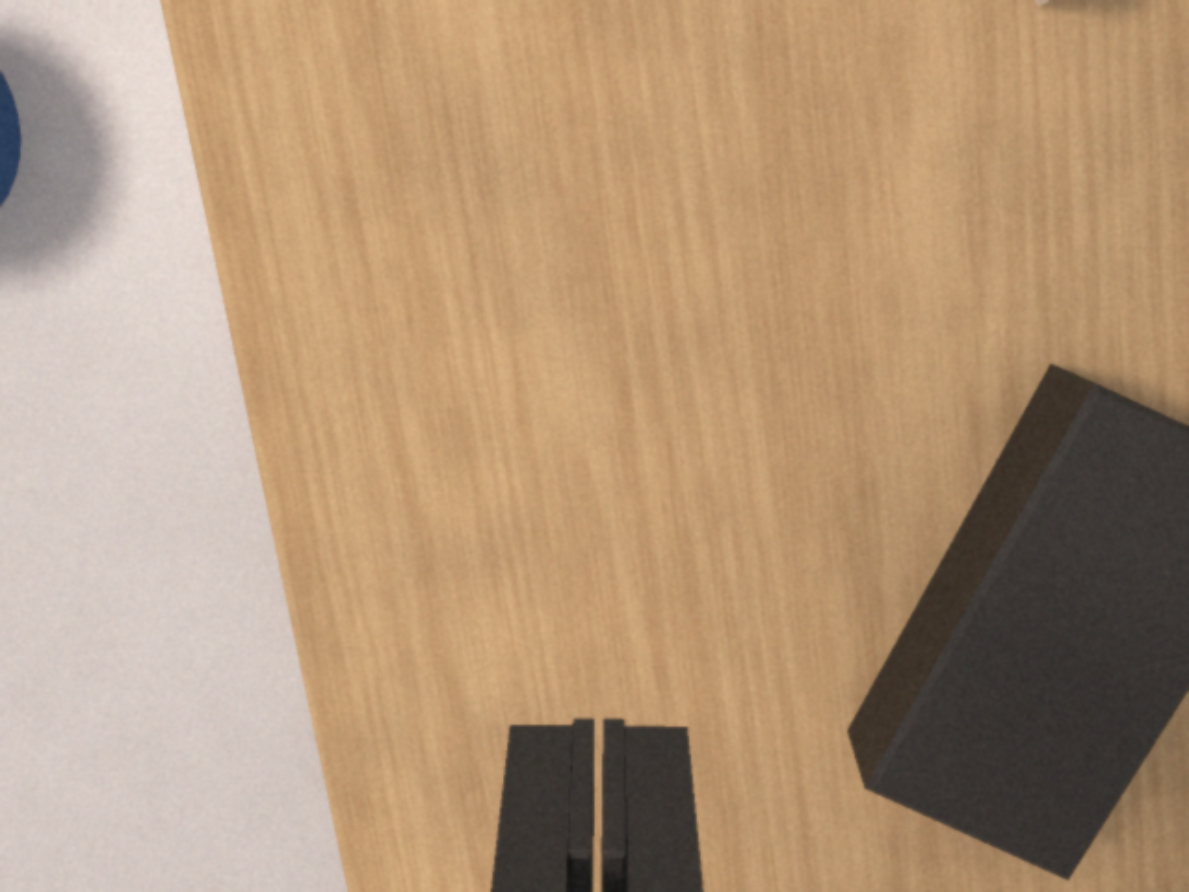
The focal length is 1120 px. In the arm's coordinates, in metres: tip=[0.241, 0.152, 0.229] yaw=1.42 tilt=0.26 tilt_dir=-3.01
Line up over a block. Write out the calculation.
Block: pixel (1045, 634)
Spot straight below the gripper: (646, 472)
Offset right in the picture ≈ 0.084 m
Offset up in the picture ≈ -0.025 m
Picture right, in the arm's axes = (cos(yaw), sin(yaw)) = (cos(1.42), sin(1.42)) = (0.150, 0.989)
Picture up, in the arm's axes = (-sin(yaw), cos(yaw)) = (-0.989, 0.150)
Move = offset right × picture right + offset up × picture up = 0.084 × (0.150, 0.989) + (-0.025) × (-0.989, 0.150) = (0.037, 0.079) m
Target = tip + move = (0.241, 0.152) + (0.037, 0.079) = (0.278, 0.231) m
Distance to move = √(0.037² + 0.079²) = 0.087 m
Lined up before moving (within 0.02 m)? 0.087 ≥ 0.02, so no
